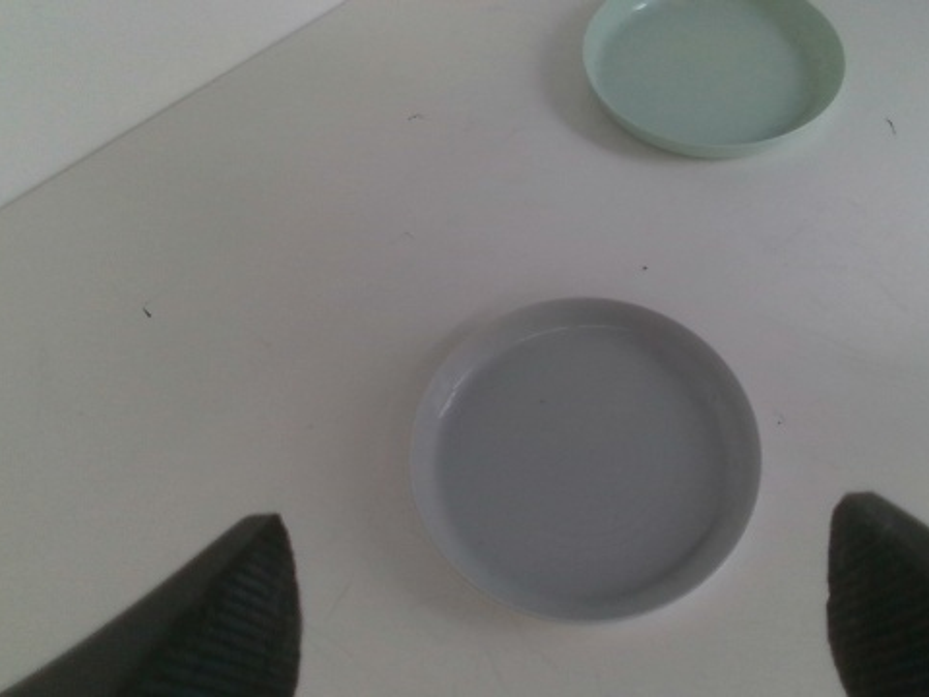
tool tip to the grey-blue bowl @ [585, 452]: 0.374 metres
